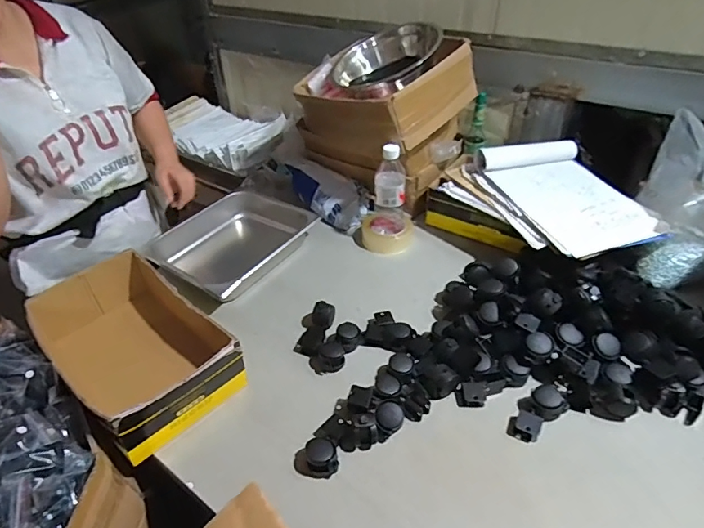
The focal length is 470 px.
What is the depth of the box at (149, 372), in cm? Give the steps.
Endpoints: (83, 272), (194, 423)
Physical size ≈ 31.6 cm
Size in the image = √((194 − 83)² + (423 − 272)²) = 187 px
Distance = focal length × physical size / size in the image = 470 × 31.6 / 187 = 79.4 cm
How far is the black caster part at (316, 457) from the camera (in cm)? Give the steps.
Endpoints: (293, 460), (338, 460)
Physical size ≈ 6.2 cm
Size in the image = 338 − 293 = 45 px
Distance = focal length × physical size / size in the image = 470 × 6.2 / 45 = 64.8 cm
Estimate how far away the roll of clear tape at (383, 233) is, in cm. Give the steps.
Endpoints: (360, 233), (413, 233)
Physical size ≈ 11.9 cm
Size in the image = 413 − 360 = 53 px
Distance = focal length × physical size / size in the image = 470 × 11.9 / 53 = 105.5 cm
